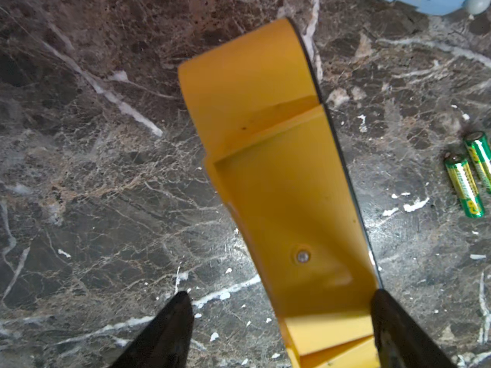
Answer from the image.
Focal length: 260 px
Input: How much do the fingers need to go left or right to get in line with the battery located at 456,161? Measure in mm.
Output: right 130
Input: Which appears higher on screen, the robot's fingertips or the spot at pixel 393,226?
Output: the spot at pixel 393,226
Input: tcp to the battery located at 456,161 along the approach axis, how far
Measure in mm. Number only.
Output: 106
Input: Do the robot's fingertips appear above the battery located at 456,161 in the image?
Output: no
